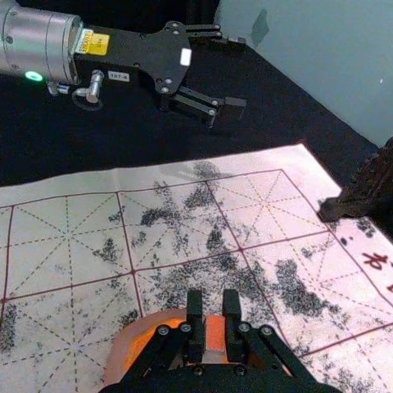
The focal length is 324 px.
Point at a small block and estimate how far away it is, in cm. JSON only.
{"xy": [215, 334], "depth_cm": 15.1}
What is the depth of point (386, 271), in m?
0.286
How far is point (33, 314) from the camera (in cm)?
23.6
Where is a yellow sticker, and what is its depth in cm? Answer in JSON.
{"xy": [94, 42], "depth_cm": 27.0}
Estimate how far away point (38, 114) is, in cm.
42.8
